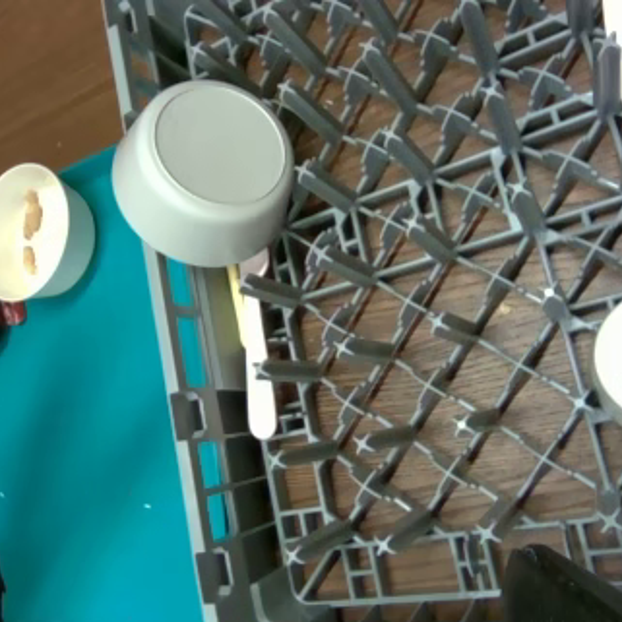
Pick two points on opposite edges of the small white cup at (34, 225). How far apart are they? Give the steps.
Actual size ≈ 11.8 cm
Edge pixels: (30, 163), (39, 294)
Size in the image = √((39 − 30)² + (294 − 163)²) = 131 px
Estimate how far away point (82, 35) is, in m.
0.59
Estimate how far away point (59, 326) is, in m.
0.57
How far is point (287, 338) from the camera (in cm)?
43.6
